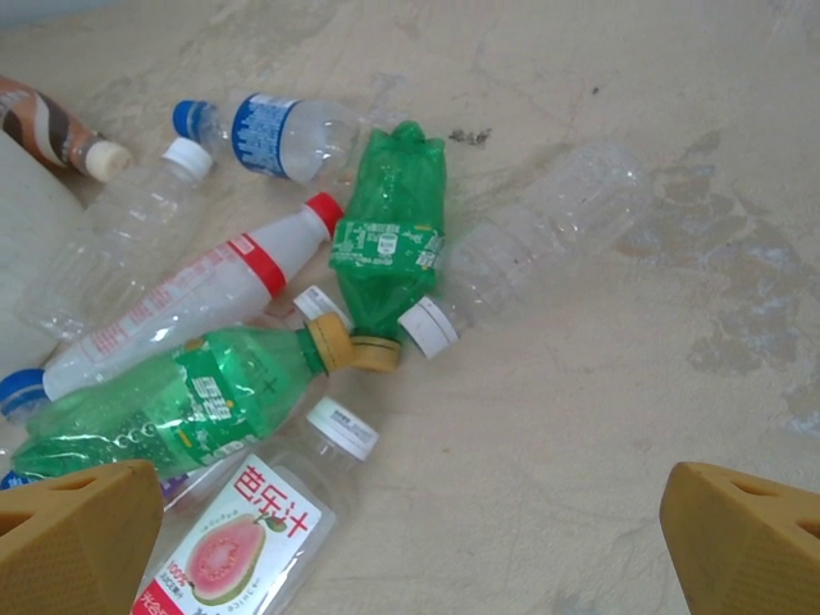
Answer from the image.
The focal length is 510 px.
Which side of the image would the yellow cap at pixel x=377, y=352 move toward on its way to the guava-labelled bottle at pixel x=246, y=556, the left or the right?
Left
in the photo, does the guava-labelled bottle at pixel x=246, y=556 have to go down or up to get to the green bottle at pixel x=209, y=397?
Up
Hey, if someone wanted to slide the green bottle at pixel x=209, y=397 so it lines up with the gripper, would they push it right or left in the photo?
Right
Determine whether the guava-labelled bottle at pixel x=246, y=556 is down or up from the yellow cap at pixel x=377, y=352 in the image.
Down
